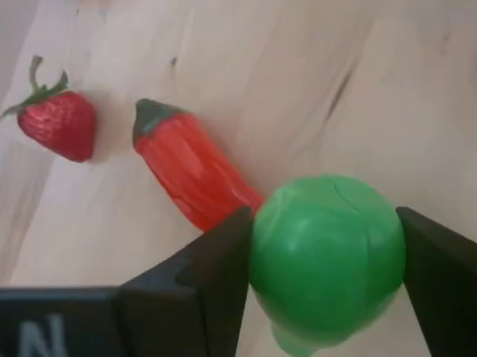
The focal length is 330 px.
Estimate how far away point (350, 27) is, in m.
0.16
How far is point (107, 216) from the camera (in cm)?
17.6
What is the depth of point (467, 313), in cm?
6.3
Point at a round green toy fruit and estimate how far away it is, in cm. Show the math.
Pixel: (327, 250)
Edges: (292, 181), (360, 330)
Size in pixels = √((360 - 292)² + (330 - 181)²) = 164 px
True size ≈ 5.1 cm
Depth = focal length · true size / size in pixels = 330 · 5.1 / 164 = 10.3 cm
